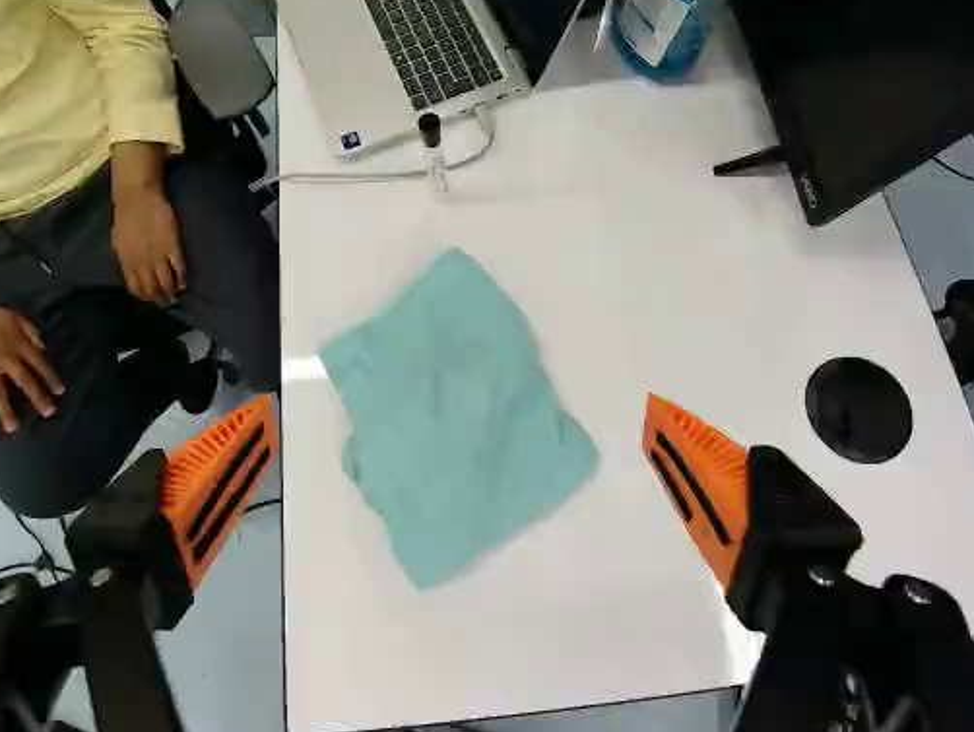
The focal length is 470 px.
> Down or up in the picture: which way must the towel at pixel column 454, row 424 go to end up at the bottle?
up
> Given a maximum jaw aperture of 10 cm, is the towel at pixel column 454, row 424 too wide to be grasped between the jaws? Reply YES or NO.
YES
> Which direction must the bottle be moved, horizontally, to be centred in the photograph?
left
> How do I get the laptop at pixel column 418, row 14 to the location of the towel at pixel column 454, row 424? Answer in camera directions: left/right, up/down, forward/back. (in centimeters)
4.1 to the right, 42.9 down, 12.5 back
